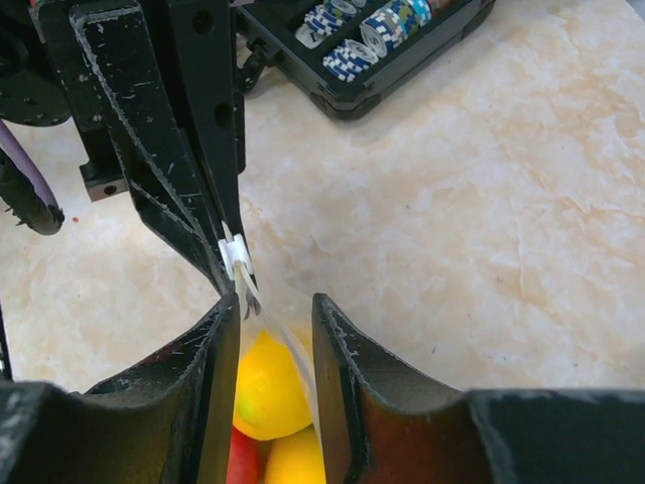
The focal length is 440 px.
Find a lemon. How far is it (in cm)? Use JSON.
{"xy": [270, 407], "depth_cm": 23.7}
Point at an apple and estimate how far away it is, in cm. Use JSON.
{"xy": [244, 449], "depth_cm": 25.7}
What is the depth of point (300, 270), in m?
0.40
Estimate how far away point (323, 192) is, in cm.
41.8
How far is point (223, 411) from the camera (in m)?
0.10
